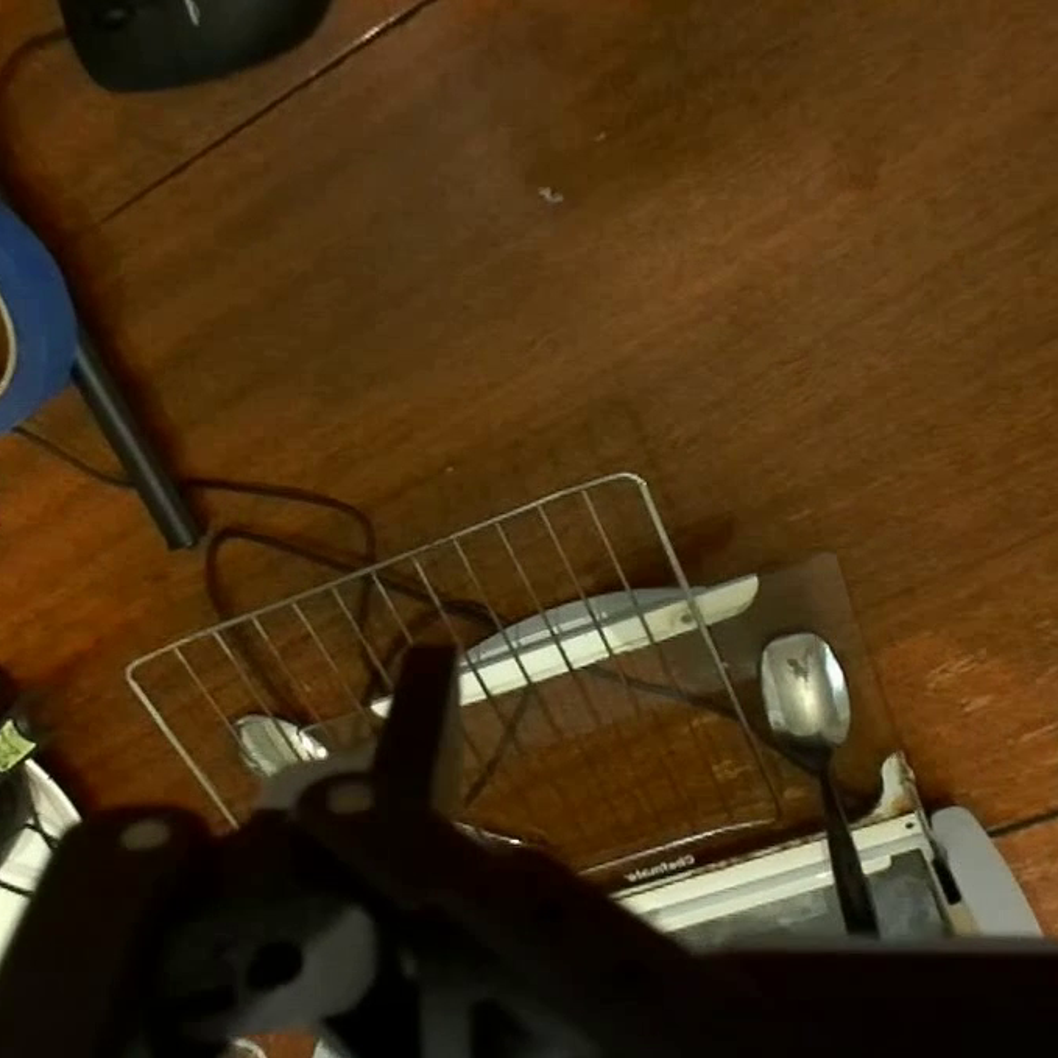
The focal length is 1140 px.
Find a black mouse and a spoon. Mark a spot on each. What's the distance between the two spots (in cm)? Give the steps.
Black mouse: pixel (153, 52), depth ≈ 43.4 cm
Spoon: pixel (804, 687), depth ≈ 53.1 cm
Gap across the image ≈ 36.8 cm
Depth gap = 53.1 − 43.4 = 9.7 cm
Straight-line distance = √(gap across the image² + depth gap²) = √(36.8² + 9.7²) = 38.1 cm
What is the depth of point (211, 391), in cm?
53.1
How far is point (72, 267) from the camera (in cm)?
50.9
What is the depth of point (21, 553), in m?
0.57
